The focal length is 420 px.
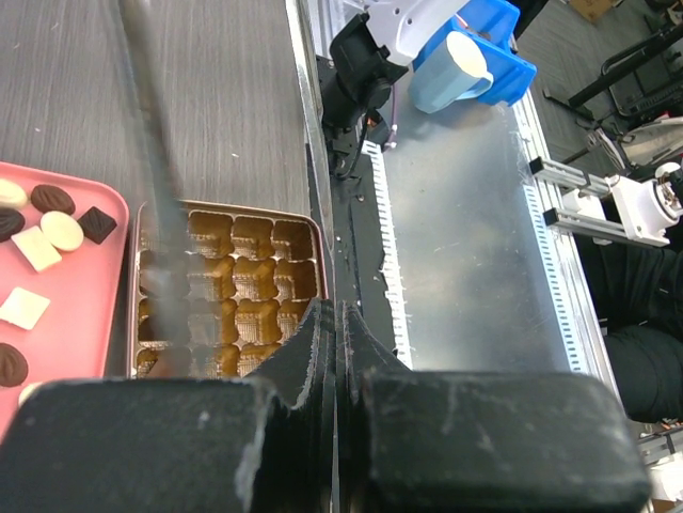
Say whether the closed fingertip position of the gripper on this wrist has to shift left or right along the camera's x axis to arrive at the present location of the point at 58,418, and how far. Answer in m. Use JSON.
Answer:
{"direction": "left", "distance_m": 0.019}

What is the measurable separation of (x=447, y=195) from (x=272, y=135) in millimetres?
302

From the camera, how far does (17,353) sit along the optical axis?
0.328 meters

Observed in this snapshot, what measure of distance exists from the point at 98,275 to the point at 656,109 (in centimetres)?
435.0

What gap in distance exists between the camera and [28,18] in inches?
16.95

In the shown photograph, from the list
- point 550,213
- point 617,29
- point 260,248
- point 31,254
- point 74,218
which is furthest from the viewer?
point 617,29

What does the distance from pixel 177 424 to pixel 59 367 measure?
0.389 metres

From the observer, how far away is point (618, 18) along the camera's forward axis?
4.539m

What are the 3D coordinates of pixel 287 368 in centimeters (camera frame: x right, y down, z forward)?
(-1.1, 2.2, 8.6)

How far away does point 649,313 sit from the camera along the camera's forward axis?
1.018 metres

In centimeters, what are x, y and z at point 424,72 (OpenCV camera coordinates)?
(13.1, -29.8, 66.6)

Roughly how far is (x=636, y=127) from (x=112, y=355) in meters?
4.414

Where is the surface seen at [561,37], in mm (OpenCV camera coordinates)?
(1866, -1876, 3524)

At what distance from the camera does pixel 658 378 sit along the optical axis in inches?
34.26

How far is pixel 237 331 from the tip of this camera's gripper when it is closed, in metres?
0.294

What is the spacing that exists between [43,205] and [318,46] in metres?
0.451

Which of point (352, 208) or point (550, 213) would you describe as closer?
point (352, 208)

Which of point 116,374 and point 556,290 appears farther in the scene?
point 556,290

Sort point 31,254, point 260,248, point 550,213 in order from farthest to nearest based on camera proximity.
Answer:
1. point 550,213
2. point 260,248
3. point 31,254

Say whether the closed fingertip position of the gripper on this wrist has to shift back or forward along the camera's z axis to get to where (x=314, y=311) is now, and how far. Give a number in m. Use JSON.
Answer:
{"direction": "back", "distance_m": 0.020}

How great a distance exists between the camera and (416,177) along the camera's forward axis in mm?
657

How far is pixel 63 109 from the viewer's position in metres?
0.418

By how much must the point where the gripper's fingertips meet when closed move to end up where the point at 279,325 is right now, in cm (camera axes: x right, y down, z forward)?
(-6.3, 5.1, 29.1)

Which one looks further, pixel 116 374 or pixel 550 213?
pixel 550 213

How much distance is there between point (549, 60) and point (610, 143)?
2.464 metres

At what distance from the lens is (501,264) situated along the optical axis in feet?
2.273

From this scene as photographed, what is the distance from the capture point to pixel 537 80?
3.002m
